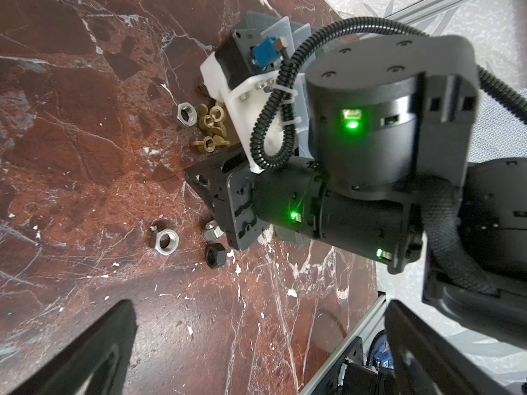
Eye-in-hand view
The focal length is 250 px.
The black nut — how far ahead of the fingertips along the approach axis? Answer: approximately 15 cm
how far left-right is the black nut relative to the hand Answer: 5 cm left
